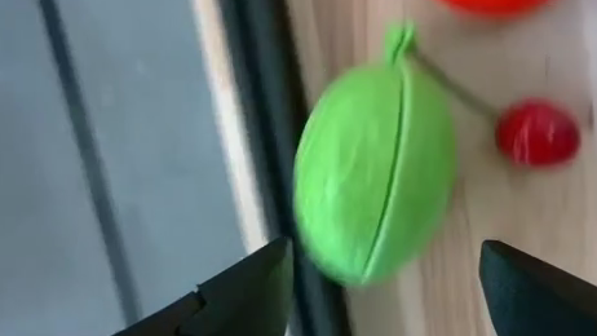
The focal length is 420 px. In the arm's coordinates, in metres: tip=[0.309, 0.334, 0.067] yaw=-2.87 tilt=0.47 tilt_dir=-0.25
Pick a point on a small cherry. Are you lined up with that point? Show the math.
Small cherry: at (538, 132)
Where the gripper would land: (401, 246)
Error right in the image ≈ 0.035 m
Error up in the image ≈ 0.032 m
Image right, in the arm's axes = (cos(yaw), sin(yaw)) = (cos(-2.87), sin(-2.87)) = (-0.963, -0.268)
Image up, in the arm's axes = (-sin(yaw), cos(yaw)) = (0.268, -0.963)
Move = error right * image right + error up * image up = 0.035 * (-0.963, -0.268) + 0.032 * (0.268, -0.963) = (-0.025, -0.040) m
Goal = tip + move = (0.309, 0.334) + (-0.025, -0.040) = (0.284, 0.294) m
Length of the move = sqrt((-0.025)^2 + (-0.040)^2) = 0.047 m
Lined up (within 0.02 m)? 0.047 >= 0.02, so no
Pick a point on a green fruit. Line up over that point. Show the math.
Green fruit: at (376, 170)
Where the gripper would land: (401, 246)
Error right in the image ≈ -0.006 m
Error up in the image ≈ 0.022 m
Image right, in the arm's axes = (cos(yaw), sin(yaw)) = (cos(-2.87), sin(-2.87)) = (-0.963, -0.268)
Image up, in the arm's axes = (-sin(yaw), cos(yaw)) = (0.268, -0.963)
Move = error right * image right + error up * image up = -0.006 * (-0.963, -0.268) + 0.022 * (0.268, -0.963) = (0.012, -0.020) m
Goal = tip + move = (0.309, 0.334) + (0.012, -0.020) = (0.321, 0.314) m
Length of the move = sqrt(0.012^2 + (-0.020)^2) = 0.023 m
Lined up before moving (within 0.02 m)? 0.023 >= 0.02, so no
